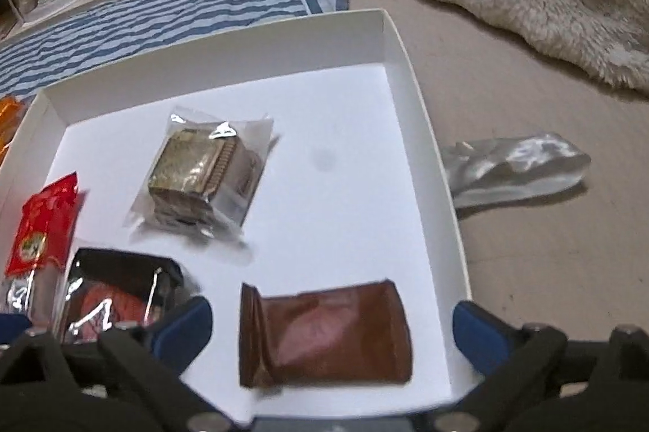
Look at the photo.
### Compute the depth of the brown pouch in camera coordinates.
Approx. 20.1 cm

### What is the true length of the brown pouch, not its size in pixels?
Approx. 8.7 cm

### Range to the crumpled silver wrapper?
Approx. 26.2 cm

